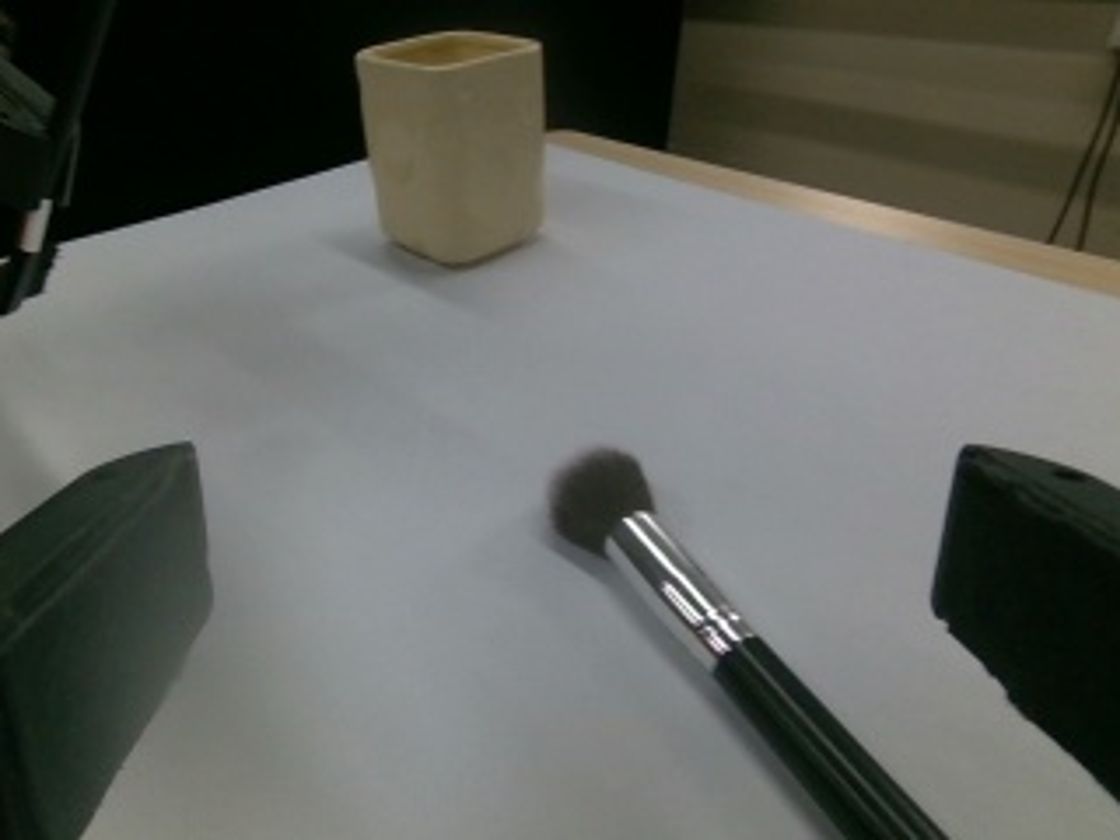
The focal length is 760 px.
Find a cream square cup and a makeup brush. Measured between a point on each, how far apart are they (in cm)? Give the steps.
Cream square cup: pixel (449, 82), depth ≈ 37.1 cm
Makeup brush: pixel (603, 519), depth ≈ 23.4 cm
Offset across the image ≈ 20.4 cm
Depth offset = 37.1 - 23.4 = 13.7 cm
Distance = √(offset across the image² + depth offset²) = √(20.4² + 13.7²) = 24.6 cm
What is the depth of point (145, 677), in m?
0.074
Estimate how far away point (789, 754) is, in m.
0.176
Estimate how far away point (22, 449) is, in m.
0.313
